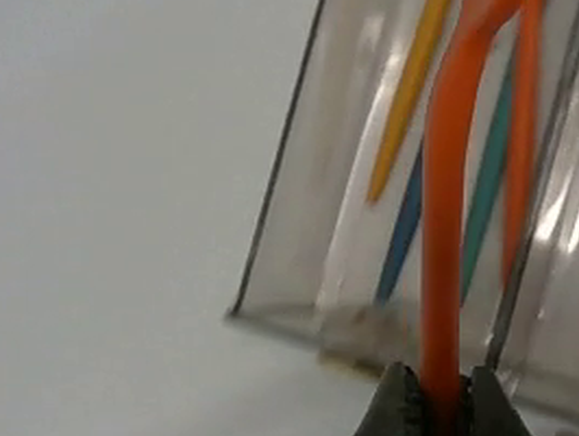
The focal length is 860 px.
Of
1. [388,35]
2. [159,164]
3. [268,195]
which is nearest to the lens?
[268,195]

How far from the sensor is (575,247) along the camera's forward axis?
0.28 meters

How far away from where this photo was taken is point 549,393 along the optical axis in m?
0.27

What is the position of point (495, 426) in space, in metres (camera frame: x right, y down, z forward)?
(0.026, 0.027, 0.107)

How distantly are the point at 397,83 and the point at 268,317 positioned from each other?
9.7 cm

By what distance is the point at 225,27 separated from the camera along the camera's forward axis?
340 mm

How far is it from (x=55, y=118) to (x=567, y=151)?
20.3cm

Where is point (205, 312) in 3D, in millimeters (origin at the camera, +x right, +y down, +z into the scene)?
(-30, 36, 330)

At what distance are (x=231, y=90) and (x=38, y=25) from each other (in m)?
0.09

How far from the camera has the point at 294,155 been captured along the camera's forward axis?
32.0cm

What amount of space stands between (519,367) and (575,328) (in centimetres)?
2.3

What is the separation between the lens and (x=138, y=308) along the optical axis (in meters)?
0.34

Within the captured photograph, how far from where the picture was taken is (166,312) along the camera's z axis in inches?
13.25

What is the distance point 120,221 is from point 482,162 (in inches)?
5.66

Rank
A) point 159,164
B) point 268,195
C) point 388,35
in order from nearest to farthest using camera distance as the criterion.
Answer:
point 268,195, point 388,35, point 159,164

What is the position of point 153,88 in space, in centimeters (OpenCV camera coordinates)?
(-5.1, -5.0, 34.9)

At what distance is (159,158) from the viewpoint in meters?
0.34

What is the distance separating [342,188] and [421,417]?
0.20 meters

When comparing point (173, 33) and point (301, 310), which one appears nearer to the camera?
point (301, 310)

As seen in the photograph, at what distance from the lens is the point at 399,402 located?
0.12 meters

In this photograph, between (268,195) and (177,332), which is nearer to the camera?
(268,195)

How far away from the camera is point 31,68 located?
372 mm

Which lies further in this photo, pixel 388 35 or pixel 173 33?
pixel 173 33
